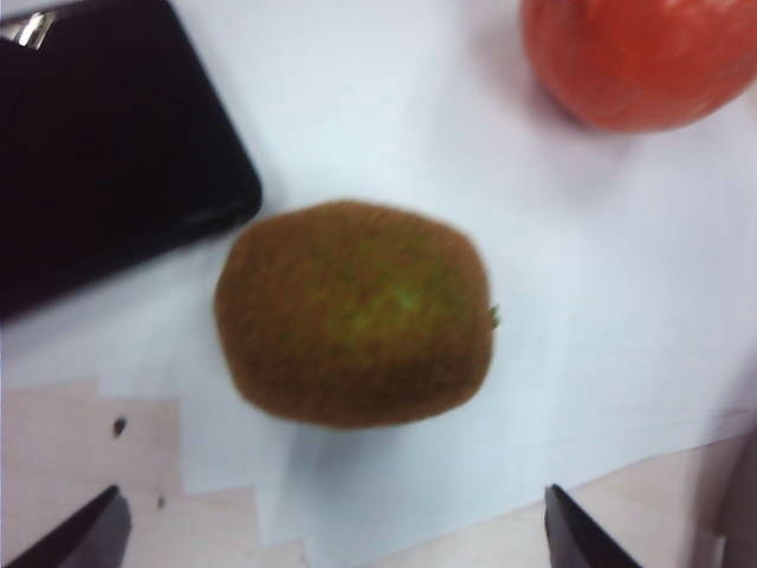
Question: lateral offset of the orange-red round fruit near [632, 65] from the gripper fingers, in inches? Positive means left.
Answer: -2.8

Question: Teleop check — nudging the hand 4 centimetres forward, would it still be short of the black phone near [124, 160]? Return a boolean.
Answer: true

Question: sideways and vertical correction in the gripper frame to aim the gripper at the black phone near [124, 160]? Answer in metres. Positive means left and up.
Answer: [0.068, 0.031]

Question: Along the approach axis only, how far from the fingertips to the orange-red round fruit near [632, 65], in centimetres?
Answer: 8.6

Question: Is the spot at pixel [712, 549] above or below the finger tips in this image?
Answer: below

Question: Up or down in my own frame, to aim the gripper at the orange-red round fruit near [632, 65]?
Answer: up

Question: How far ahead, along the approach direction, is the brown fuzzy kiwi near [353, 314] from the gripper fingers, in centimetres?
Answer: 3.3

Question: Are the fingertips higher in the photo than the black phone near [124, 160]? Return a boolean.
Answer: false

